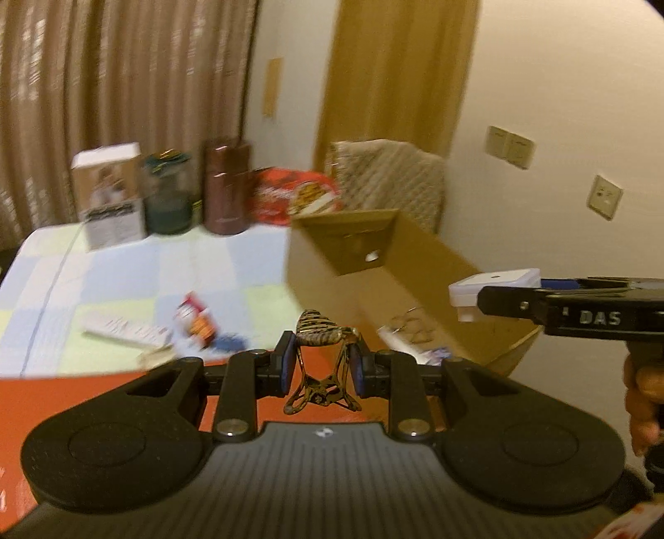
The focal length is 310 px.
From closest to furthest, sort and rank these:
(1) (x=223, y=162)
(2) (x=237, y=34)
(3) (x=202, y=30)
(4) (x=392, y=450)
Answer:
(4) (x=392, y=450) < (1) (x=223, y=162) < (3) (x=202, y=30) < (2) (x=237, y=34)

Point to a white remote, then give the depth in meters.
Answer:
(124, 332), 0.359 meters

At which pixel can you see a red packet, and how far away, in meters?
(294, 195), 0.681 meters

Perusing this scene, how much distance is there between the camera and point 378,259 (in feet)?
1.993

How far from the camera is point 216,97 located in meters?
1.289

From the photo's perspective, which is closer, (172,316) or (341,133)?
(172,316)

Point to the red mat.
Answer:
(83, 392)

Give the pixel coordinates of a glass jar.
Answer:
(168,199)

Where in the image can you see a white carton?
[110,195]

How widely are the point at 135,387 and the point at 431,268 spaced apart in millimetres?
490

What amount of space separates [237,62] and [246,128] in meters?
0.340

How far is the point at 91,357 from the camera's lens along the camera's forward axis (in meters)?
0.323

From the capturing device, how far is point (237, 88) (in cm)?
126.1

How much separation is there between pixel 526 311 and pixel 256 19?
5.088 feet

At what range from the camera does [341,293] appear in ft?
1.118

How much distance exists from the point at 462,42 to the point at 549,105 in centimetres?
35.1

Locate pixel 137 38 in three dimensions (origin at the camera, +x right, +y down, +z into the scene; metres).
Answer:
(-0.844, -1.020, 0.926)

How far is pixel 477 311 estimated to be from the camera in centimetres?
18.8

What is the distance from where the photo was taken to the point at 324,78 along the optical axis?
2.202 feet

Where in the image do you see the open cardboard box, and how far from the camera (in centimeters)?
(418, 257), 52.7 centimeters

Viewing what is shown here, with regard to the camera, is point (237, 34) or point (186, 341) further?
point (237, 34)

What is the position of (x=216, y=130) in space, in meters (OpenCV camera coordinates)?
(-0.541, -0.667, 1.390)

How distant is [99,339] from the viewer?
1.149 ft
